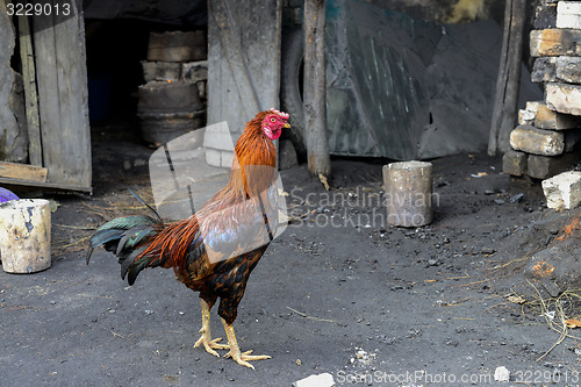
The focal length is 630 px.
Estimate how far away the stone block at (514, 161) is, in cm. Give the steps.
Edges: (514, 150), (514, 176)
Real size ≈ 29.1 cm
Size in the image = 176 − 150 = 26 px
Depth = focal length × real size ÷ size in the image = 630 × 29.1 ÷ 26 = 705.1 cm
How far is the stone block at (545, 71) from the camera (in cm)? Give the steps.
Edges: (531, 72), (555, 72)
Real size ≈ 24.5 cm
Size in the image = 555 − 531 = 24 px
Depth = focal length × real size ÷ size in the image = 630 × 24.5 ÷ 24 = 643.1 cm
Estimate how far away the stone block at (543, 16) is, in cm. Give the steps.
Edges: (544, 4), (544, 28)
Real size ≈ 23.9 cm
Size in the image = 28 − 4 = 24 px
Depth = focal length × real size ÷ size in the image = 630 × 23.9 ÷ 24 = 627.4 cm
